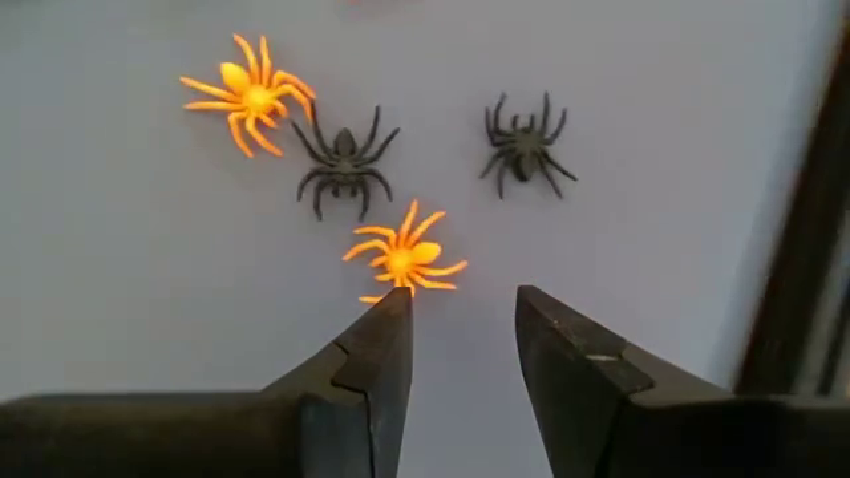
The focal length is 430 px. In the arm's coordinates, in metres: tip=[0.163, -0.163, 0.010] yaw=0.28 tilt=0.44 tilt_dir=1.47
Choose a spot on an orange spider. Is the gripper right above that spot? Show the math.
Orange spider: pixel (404, 259)
Spot straight below the gripper: (448, 300)
Error right in the image: about -0.014 m
Error up in the image: about 0.012 m
Image right, in the arm's axes = (cos(yaw), sin(yaw)) = (cos(0.28), sin(0.28)) = (0.961, 0.276)
Image up, in the arm's axes = (-sin(yaw), cos(yaw)) = (-0.276, 0.961)
Move = error right * image right + error up * image up = -0.014 * (0.961, 0.276) + 0.012 * (-0.276, 0.961) = (-0.017, 0.008) m
New position = tip + move = (0.163, -0.163) + (-0.017, 0.008) = (0.146, -0.155) m
Length of the move = sqrt((-0.017)^2 + 0.008^2) = 0.019 m
Lined up (within 0.02 m)? 0.019 < 0.02, so yes
